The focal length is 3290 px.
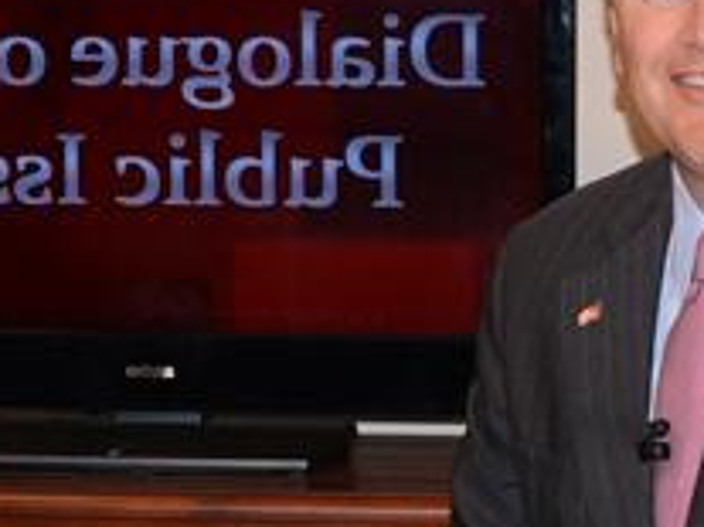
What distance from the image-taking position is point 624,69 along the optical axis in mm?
2866

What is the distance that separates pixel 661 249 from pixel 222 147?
140 cm

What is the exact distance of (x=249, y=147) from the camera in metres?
4.18

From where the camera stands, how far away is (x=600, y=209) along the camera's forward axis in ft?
9.71

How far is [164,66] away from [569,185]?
1.75ft

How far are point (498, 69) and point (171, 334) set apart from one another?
1.76ft

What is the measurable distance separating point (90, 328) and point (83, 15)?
401mm

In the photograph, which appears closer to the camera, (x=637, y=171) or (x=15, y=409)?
(x=637, y=171)

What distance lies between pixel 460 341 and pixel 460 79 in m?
0.33

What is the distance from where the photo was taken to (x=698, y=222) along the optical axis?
284 centimetres

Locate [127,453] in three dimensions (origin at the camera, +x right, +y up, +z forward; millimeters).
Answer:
(-278, -237, 4077)

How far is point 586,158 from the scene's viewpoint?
4405 millimetres

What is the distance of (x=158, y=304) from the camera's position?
13.8ft

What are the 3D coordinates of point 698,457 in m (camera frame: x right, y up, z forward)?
(0.28, -0.16, 2.72)

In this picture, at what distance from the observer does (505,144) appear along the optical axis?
13.6 ft

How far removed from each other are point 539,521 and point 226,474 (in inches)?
49.8

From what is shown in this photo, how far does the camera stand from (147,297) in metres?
4.21

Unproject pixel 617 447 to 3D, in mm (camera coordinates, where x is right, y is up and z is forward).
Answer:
(218, -152, 2741)

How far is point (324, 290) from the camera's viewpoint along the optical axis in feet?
13.8
